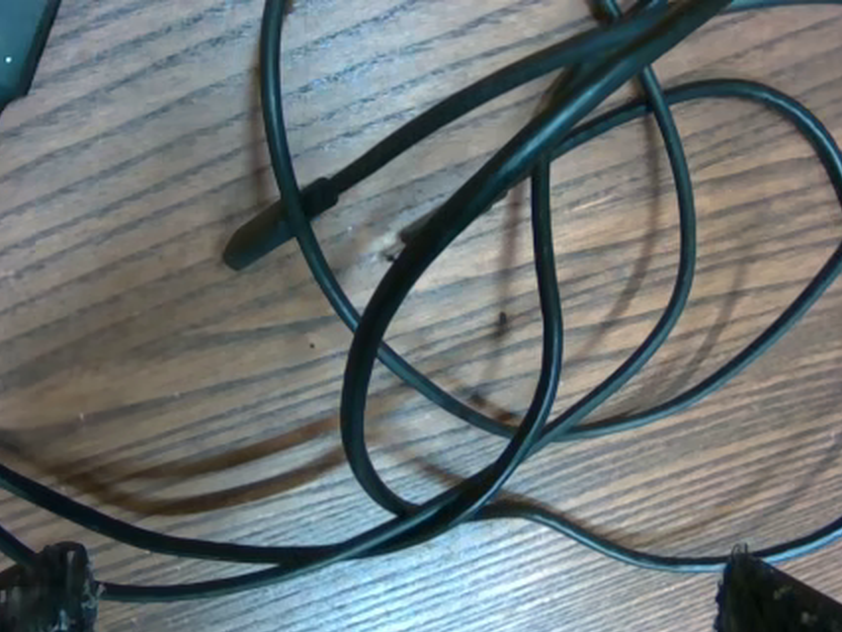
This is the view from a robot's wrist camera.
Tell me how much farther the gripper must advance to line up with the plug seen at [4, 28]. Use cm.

8.0

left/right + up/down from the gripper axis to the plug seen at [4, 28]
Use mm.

86 left, then 75 up

